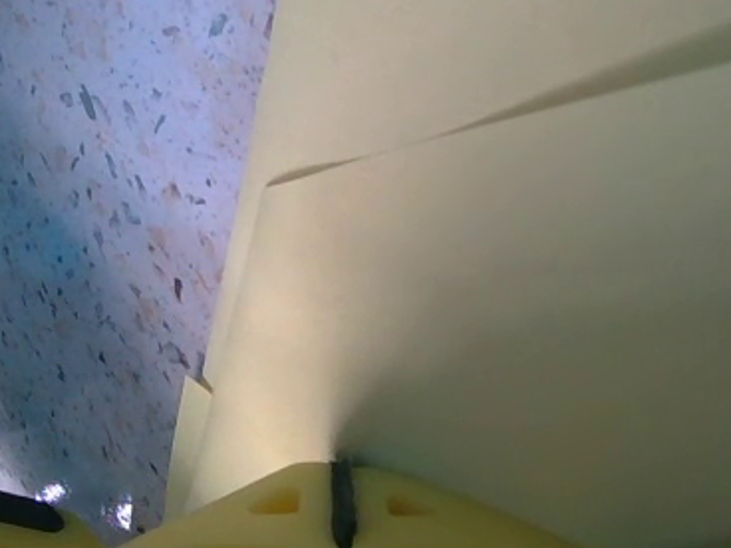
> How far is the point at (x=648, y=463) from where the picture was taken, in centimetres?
around 7 centimetres
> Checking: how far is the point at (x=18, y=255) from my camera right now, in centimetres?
around 14 centimetres
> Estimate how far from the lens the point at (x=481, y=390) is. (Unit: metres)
around 0.08 metres
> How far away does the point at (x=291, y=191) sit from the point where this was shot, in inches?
around 3 inches
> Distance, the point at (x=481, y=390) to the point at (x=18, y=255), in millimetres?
around 101 millimetres
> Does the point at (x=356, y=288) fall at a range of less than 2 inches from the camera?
no
